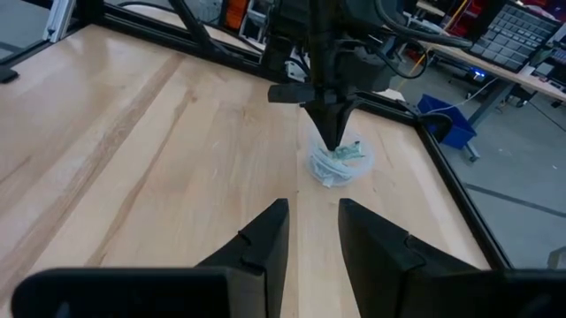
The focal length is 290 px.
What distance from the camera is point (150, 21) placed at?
577mm

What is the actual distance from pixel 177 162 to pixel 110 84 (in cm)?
18.5

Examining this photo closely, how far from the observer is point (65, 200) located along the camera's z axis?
27.8cm

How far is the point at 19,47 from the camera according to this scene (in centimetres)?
42.0

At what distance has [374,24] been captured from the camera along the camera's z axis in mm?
296

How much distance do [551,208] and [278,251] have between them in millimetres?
3427

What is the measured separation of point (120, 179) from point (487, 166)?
321.3cm

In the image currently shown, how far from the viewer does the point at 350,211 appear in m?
0.09

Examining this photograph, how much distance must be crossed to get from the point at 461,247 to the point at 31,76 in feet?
2.14

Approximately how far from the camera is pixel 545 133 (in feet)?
13.63

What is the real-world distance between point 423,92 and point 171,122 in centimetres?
366.8

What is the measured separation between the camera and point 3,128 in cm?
31.3

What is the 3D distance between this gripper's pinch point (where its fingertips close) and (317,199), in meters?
0.29

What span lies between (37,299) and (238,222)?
296mm

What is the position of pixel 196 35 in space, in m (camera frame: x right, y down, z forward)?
(-0.173, -0.244, 0.557)

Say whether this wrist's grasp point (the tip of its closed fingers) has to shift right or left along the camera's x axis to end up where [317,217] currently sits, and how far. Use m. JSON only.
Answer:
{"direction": "right", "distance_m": 0.031}

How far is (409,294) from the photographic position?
0.187ft

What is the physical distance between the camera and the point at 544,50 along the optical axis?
7.482 feet

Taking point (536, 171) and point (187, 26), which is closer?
point (187, 26)

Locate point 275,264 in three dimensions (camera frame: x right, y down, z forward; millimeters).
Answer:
(-2, 25, 70)

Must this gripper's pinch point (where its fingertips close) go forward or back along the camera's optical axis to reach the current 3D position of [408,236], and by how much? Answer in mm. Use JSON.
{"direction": "back", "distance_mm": 35}

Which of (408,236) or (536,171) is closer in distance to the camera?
(408,236)

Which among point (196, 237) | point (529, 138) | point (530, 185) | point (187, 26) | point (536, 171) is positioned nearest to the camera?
point (196, 237)

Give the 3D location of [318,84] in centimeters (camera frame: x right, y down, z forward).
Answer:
(4.1, -9.4, 35.3)

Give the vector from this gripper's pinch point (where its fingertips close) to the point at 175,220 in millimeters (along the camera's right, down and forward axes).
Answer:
(-127, 45, 193)

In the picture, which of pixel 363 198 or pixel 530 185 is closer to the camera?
pixel 363 198

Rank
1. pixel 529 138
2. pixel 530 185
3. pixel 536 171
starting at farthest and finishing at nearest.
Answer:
pixel 529 138 > pixel 536 171 > pixel 530 185
